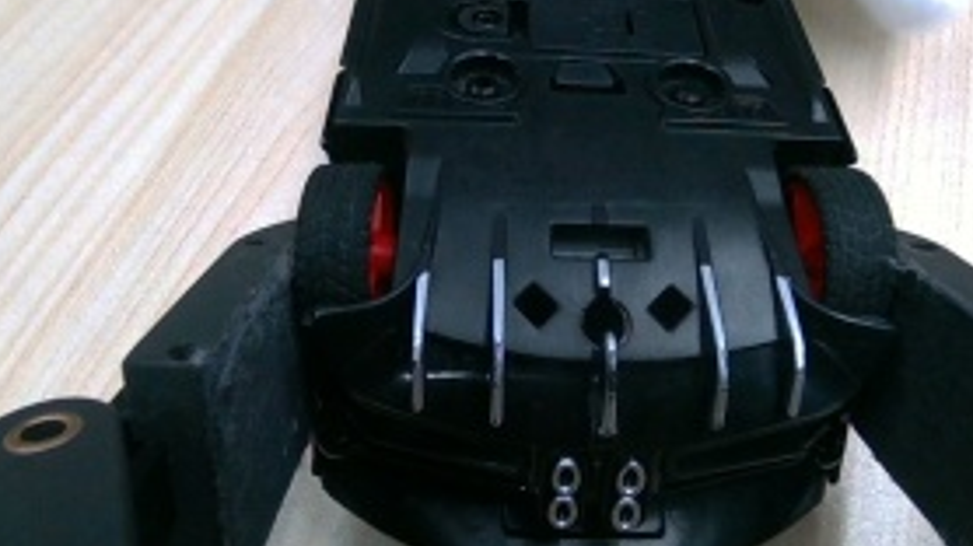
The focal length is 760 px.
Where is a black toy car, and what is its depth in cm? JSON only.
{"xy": [589, 218], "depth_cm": 7.8}
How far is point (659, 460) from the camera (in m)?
0.07
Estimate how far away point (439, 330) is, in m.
0.07
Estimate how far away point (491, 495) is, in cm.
7.9
